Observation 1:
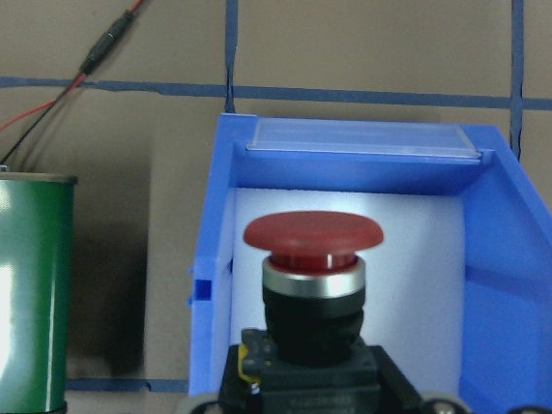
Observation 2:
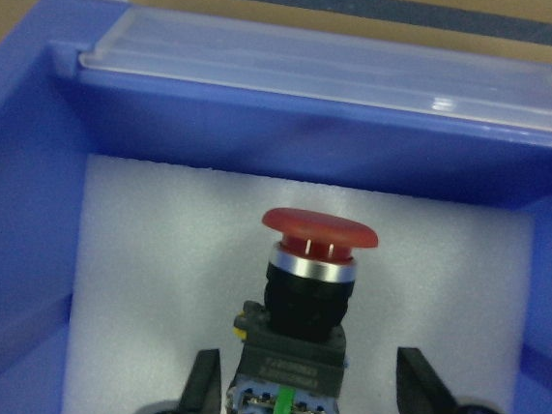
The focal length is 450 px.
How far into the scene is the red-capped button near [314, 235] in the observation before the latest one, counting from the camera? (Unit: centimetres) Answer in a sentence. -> The z-distance from the camera to the red-capped button near [314, 235] in the observation before the latest one is 13.6 cm.
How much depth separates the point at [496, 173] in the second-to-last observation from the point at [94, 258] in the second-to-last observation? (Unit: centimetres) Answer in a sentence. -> From the viewpoint, the point at [94, 258] in the second-to-last observation is farther than the point at [496, 173] in the second-to-last observation by approximately 6.0 cm.
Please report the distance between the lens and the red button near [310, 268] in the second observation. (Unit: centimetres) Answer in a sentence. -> The z-distance from the camera to the red button near [310, 268] in the second observation is 13.7 cm.
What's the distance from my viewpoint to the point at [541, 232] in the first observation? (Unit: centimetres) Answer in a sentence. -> From where the picture was taken, the point at [541, 232] in the first observation is about 25.4 cm away.
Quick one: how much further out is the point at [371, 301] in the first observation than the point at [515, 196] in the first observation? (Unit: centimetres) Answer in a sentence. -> Along the optical axis, the point at [371, 301] in the first observation is offset behind the point at [515, 196] in the first observation by 5.9 cm.
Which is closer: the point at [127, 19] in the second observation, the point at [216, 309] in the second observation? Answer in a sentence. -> Out of the point at [127, 19] in the second observation and the point at [216, 309] in the second observation, closest to the camera is the point at [127, 19] in the second observation.
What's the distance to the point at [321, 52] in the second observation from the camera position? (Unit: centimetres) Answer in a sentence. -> The scene depth at the point at [321, 52] in the second observation is 15.1 cm.
